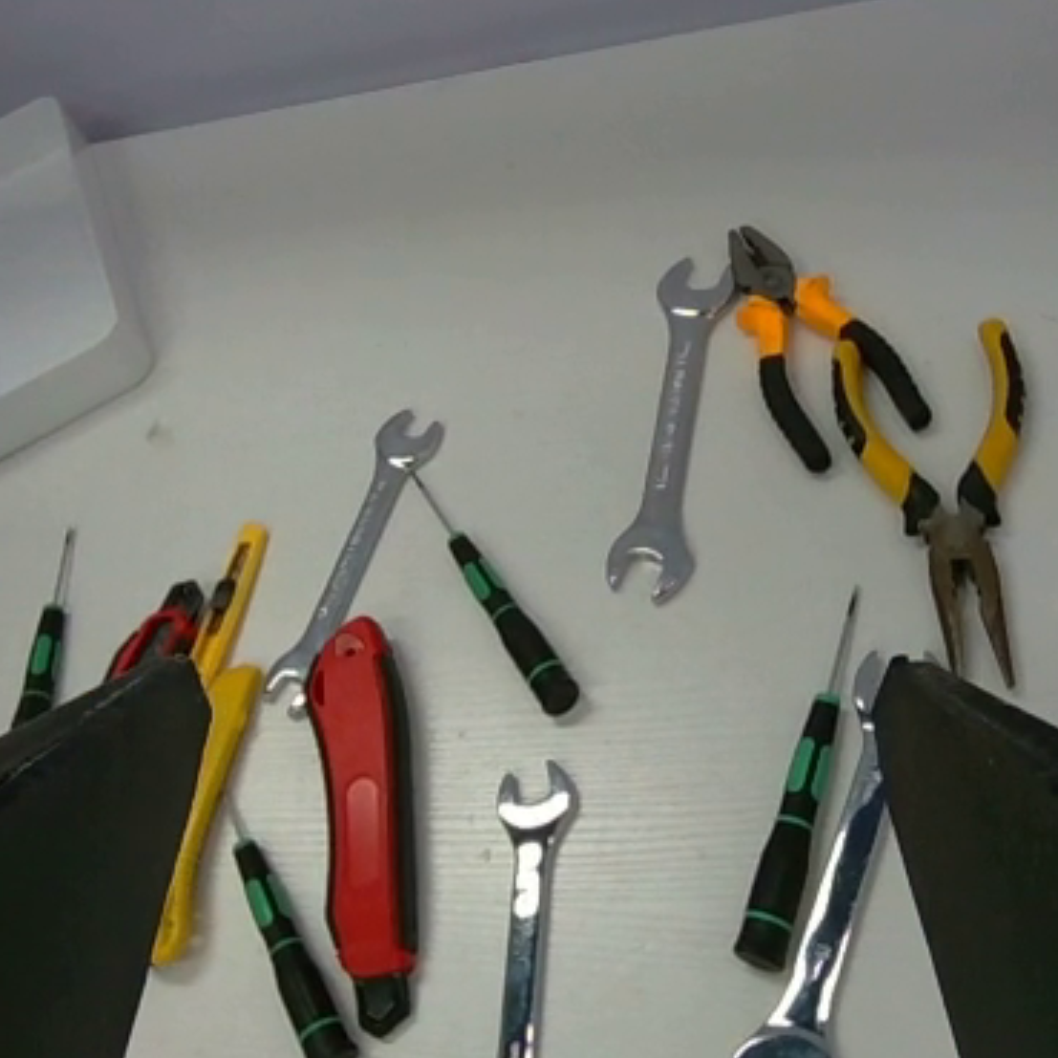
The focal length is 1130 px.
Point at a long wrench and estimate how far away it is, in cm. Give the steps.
Location: (405, 451)
Opposite edges: (282, 688), (410, 435)
Apparent size = √((410 − 282)² + (688 − 435)²) = 284 px
Physical size ≈ 13.2 cm
Distance from the camera = focal length × physical size ÷ apparent size = 1130 × 13.2 ÷ 284 = 52.5 cm
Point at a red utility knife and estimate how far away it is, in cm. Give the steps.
Location: (354, 689)
Opposite edges: (349, 621), (386, 1032)
Apparent size = √((386 − 349)² + (1032 − 621)²) = 413 px
Physical size ≈ 15.7 cm
Distance from the camera = focal length × physical size ÷ apparent size = 1130 × 15.7 ÷ 413 = 43.0 cm
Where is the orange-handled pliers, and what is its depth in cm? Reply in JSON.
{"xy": [775, 293], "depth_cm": 51.0}
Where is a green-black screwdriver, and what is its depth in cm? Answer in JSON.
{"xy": [781, 875], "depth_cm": 37.2}
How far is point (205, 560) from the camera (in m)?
0.53
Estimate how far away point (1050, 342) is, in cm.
46.4
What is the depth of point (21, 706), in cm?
50.8
